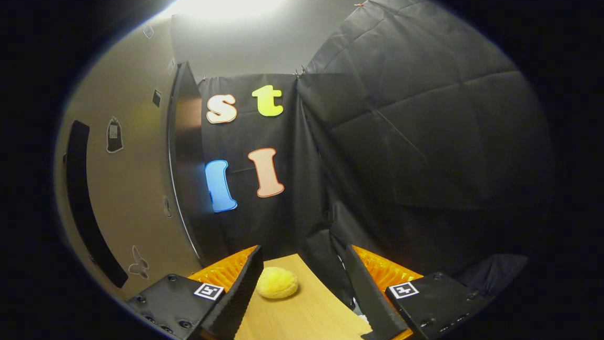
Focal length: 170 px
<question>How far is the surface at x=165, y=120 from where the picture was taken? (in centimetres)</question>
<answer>28.1 centimetres.</answer>
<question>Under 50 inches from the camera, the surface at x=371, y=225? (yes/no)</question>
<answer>Yes.</answer>
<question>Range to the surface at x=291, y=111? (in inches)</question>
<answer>40.7 inches.</answer>
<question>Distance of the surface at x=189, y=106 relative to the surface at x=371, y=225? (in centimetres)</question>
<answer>88.7 centimetres.</answer>
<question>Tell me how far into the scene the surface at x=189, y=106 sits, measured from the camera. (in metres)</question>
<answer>0.411 metres.</answer>
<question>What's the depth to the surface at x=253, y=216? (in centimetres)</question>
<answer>85.5 centimetres.</answer>
